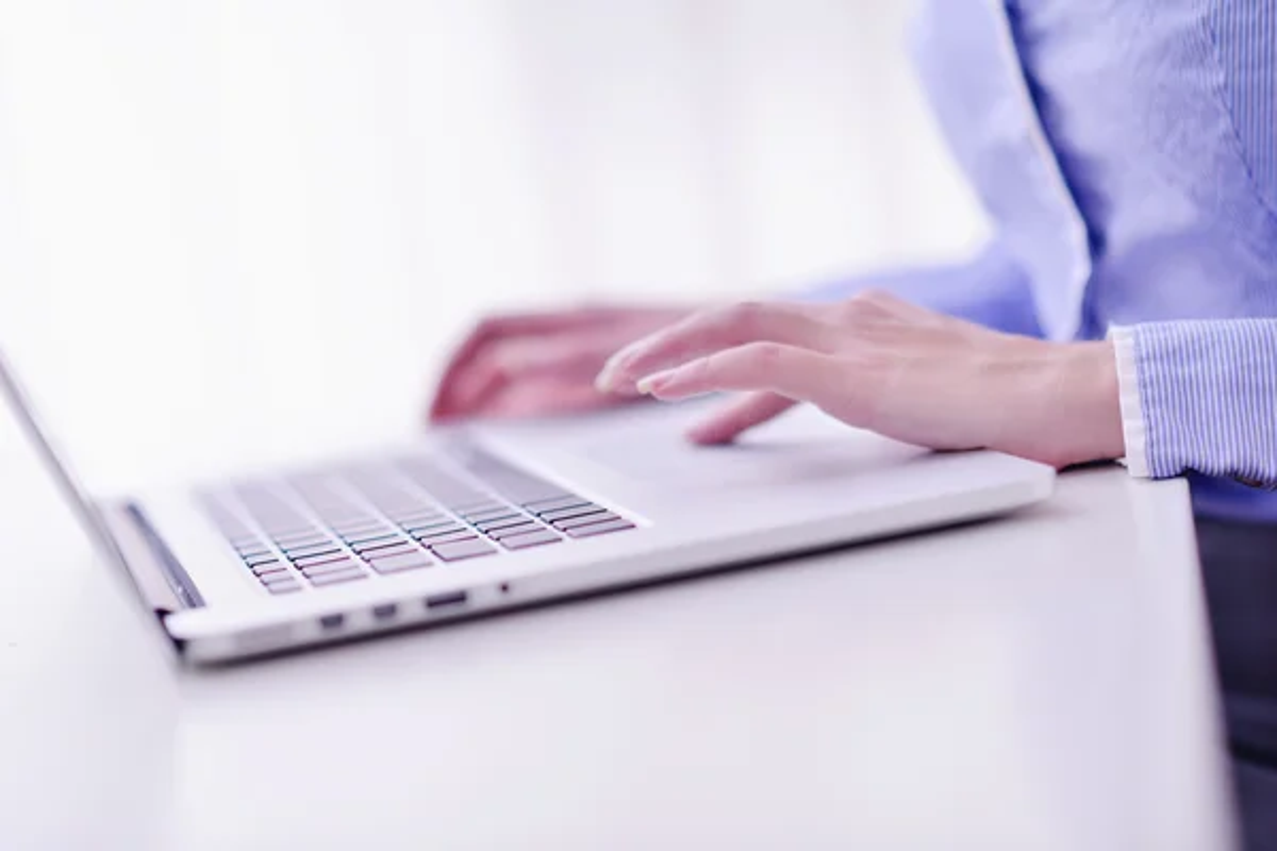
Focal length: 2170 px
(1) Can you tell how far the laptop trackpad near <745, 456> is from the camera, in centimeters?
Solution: approximately 68.6 cm
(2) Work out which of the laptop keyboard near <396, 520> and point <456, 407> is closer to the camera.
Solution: the laptop keyboard near <396, 520>
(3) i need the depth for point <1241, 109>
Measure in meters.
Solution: approximately 0.673 m
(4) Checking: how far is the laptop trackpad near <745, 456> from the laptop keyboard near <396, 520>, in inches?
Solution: approximately 4.5 in
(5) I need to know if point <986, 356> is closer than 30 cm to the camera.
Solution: no
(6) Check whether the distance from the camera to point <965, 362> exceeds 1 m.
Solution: no
